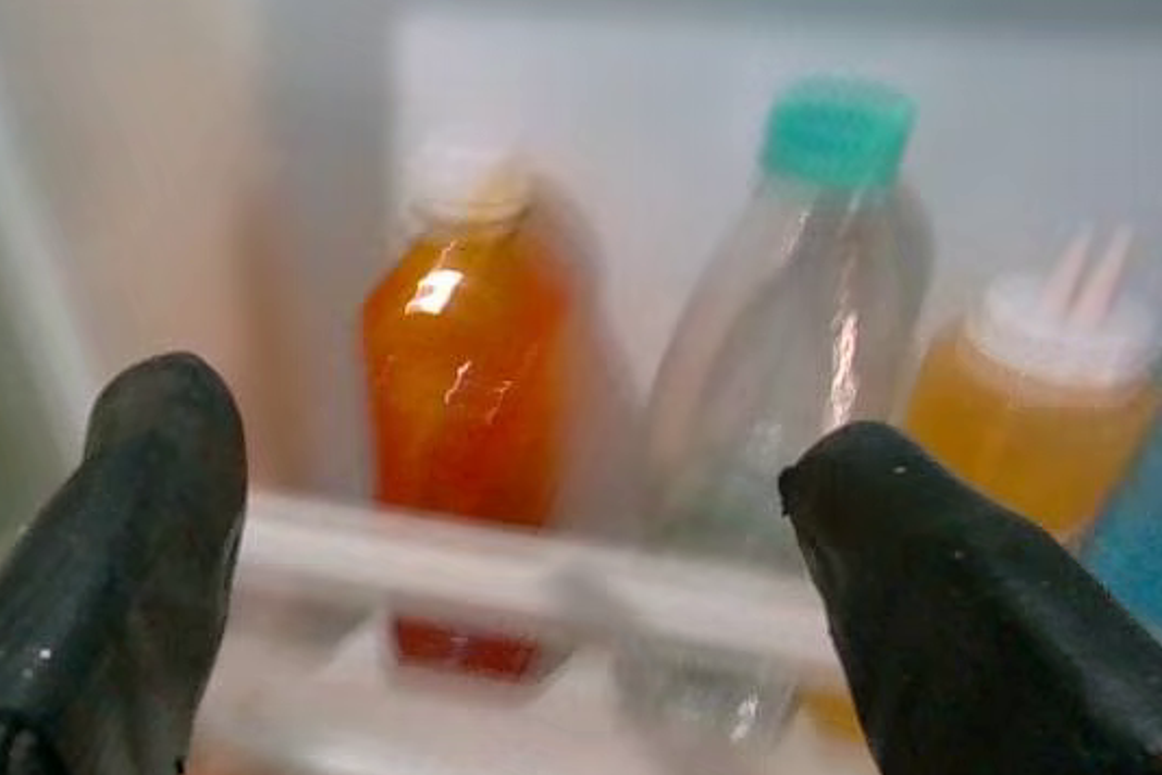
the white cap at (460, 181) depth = 22.1 cm
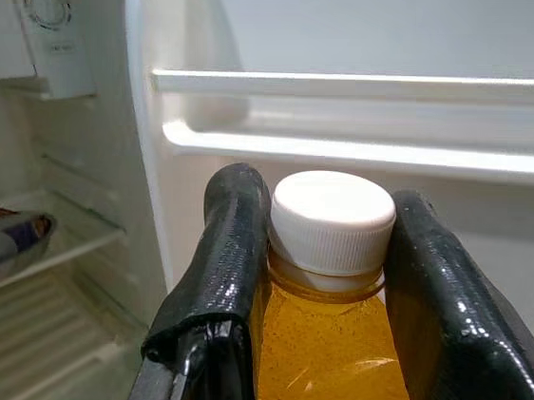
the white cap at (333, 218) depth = 7.6 cm
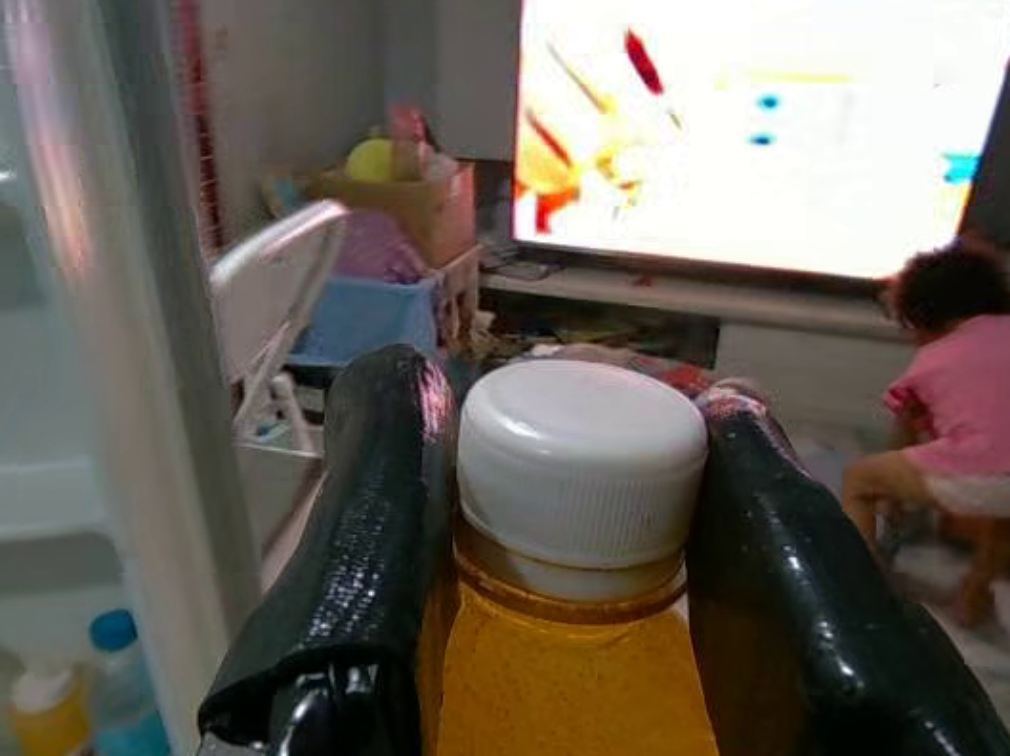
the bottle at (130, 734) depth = 55.9 cm
